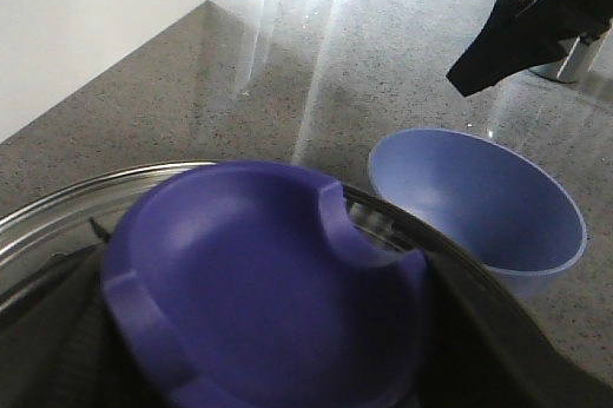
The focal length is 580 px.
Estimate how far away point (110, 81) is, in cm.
55.0
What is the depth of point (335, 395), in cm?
9.5
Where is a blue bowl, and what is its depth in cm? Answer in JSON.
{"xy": [463, 183], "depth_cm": 47.1}
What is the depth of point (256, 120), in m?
0.546
